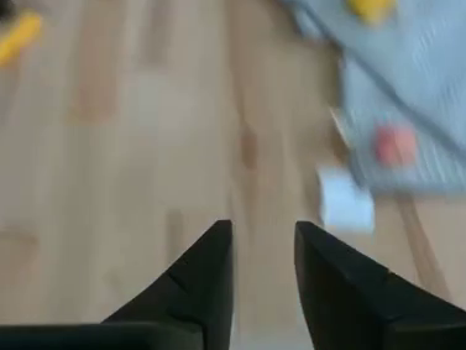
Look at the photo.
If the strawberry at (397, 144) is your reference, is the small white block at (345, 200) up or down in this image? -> Down.
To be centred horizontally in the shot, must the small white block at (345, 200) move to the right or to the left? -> Left.
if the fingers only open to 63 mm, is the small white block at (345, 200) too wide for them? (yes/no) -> No.
